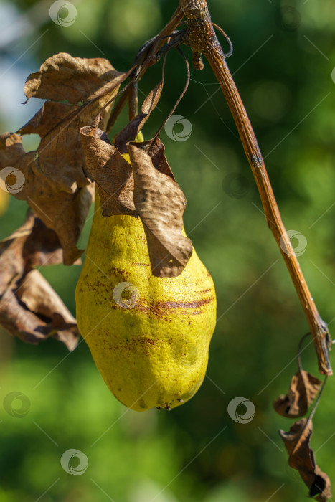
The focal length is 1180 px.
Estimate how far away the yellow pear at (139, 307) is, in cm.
53.7
